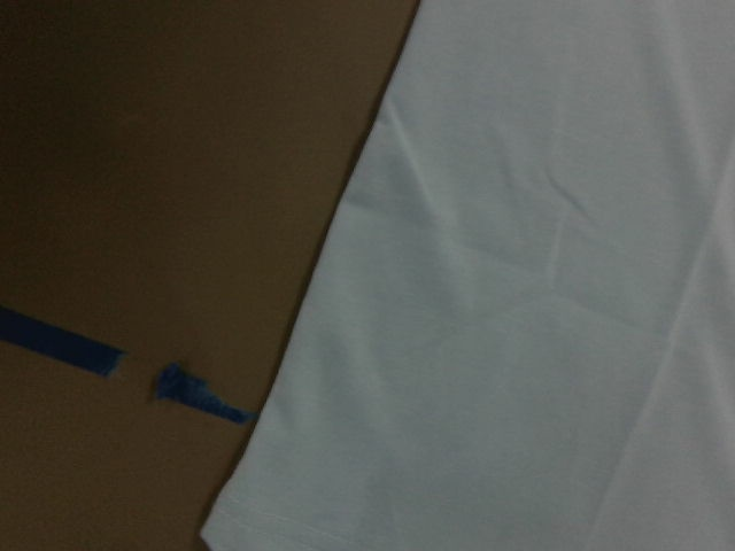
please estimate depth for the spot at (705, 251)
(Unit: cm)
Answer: Looks like 20.8 cm.
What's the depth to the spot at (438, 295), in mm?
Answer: It's 193 mm away.
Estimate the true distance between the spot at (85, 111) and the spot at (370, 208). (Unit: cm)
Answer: That's roughly 10.0 cm.
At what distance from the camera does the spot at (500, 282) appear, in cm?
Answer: 19.5 cm from the camera.
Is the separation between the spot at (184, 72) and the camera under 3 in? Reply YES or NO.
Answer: NO
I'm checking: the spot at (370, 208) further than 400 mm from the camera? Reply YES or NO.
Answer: NO
